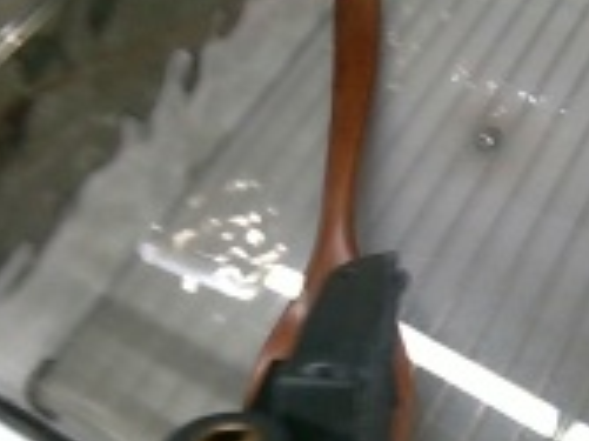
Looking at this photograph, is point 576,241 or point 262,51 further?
point 262,51

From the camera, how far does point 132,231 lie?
0.235 meters

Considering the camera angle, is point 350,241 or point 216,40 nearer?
point 350,241

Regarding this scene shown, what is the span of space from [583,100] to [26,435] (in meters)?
0.179

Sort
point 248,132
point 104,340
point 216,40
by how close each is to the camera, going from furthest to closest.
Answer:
point 216,40 → point 248,132 → point 104,340

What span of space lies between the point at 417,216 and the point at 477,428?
0.208 feet

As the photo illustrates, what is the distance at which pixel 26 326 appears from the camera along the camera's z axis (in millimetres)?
227

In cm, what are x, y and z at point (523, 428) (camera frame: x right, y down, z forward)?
(5.4, 4.9, 17.4)

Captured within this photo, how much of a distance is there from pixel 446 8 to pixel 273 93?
0.212 feet

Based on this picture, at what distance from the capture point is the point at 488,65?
23.8 cm

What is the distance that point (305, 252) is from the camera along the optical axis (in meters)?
0.216

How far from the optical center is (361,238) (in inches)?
8.46

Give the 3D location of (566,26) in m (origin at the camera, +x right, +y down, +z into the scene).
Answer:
(0.088, -0.063, 0.240)

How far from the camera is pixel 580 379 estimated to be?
17.7 centimetres

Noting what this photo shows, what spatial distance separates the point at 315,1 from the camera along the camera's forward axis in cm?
26.9

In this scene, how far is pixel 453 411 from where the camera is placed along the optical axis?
0.594 feet

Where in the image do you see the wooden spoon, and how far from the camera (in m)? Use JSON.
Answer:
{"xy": [343, 171], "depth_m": 0.217}

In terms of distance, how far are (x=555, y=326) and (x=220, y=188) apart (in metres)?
0.106
